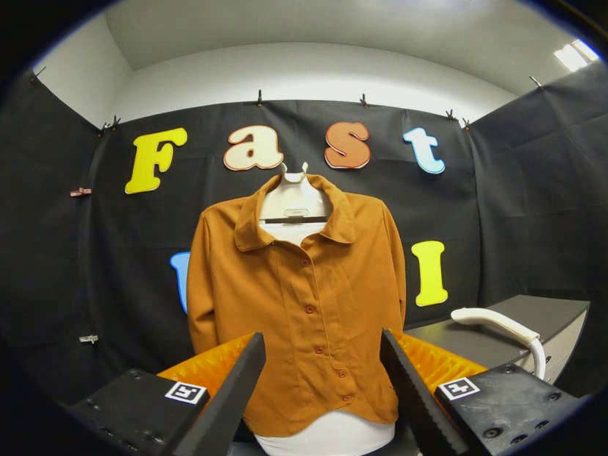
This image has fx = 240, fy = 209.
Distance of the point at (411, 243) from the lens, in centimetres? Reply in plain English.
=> It's roughly 95.0cm from the lens.
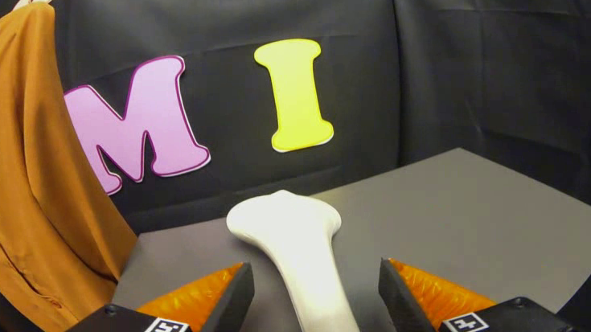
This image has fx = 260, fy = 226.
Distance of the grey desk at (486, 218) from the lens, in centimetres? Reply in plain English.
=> It's roughly 22.4cm from the lens.
